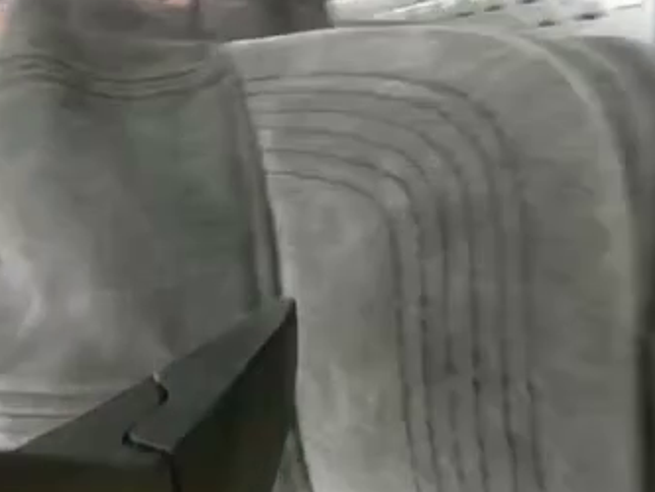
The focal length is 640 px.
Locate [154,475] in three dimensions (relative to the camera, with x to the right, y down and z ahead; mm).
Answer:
(-15, 20, 56)

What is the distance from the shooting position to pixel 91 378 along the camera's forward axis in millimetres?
147

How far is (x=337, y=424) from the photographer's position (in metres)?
0.13

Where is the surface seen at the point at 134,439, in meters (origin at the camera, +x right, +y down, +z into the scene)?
(-0.018, 0.018, 0.062)

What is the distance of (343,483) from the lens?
136 millimetres

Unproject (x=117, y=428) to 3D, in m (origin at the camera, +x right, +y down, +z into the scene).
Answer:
(-0.020, 0.018, 0.064)

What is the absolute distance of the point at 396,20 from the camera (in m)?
0.26

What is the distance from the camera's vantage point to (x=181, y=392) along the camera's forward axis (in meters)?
0.07

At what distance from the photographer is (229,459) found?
0.242 ft

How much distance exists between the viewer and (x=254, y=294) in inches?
5.73

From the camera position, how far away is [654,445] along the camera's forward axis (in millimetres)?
82

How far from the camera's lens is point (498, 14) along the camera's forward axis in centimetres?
20.5
